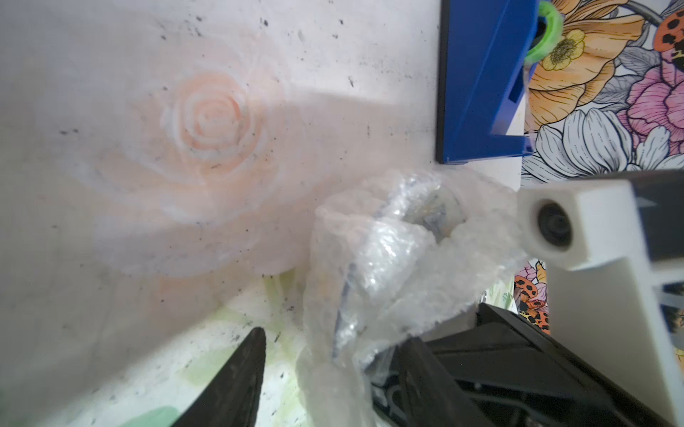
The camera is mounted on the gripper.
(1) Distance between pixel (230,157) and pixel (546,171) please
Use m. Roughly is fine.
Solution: 0.65m
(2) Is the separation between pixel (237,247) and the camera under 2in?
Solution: no
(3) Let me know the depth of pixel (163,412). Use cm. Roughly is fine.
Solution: 9cm
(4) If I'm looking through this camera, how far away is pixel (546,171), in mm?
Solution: 514mm
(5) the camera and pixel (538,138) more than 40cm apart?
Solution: yes
